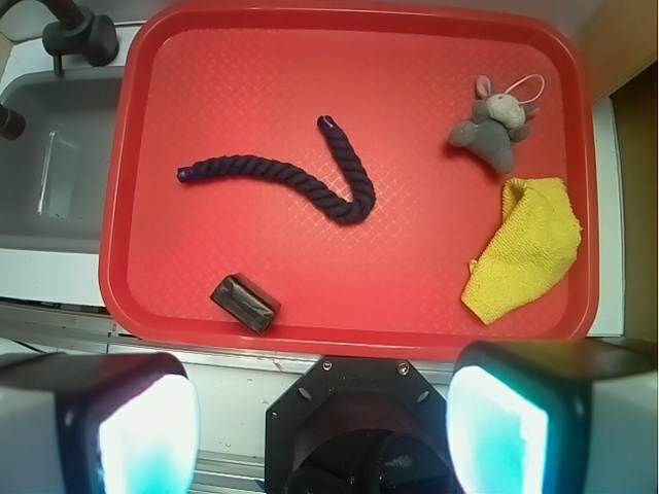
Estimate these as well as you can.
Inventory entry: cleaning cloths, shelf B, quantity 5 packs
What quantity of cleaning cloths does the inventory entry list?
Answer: The entry lists 5 packs of cleaning cloths.
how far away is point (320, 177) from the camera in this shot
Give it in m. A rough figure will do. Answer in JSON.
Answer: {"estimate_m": 0.29}
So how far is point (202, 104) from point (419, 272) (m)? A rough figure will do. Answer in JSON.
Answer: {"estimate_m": 0.24}
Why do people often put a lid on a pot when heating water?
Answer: A lid keeps the heat in, so the water boils sooner.
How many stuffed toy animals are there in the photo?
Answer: There is one stuffed toy animal.
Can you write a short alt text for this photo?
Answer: A red tray beside a grey sink holds a dark twisted rope, a grey plush toy, a yellow cloth and a small black block.
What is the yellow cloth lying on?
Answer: The yellow cloth is lying on the red tray.
